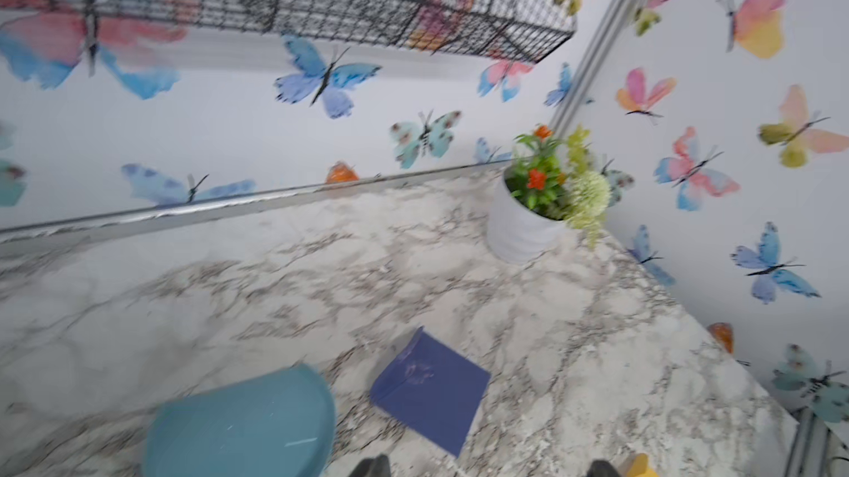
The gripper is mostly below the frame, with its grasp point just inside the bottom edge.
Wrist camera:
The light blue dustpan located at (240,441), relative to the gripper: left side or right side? For the light blue dustpan located at (240,441), it's left.
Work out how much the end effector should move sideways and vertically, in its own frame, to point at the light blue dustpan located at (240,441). Aligning the claw with the light blue dustpan located at (240,441) in gripper coordinates takes 215 millimeters left and 197 millimeters down.
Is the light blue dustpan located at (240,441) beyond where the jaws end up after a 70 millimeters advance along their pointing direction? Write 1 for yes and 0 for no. 1
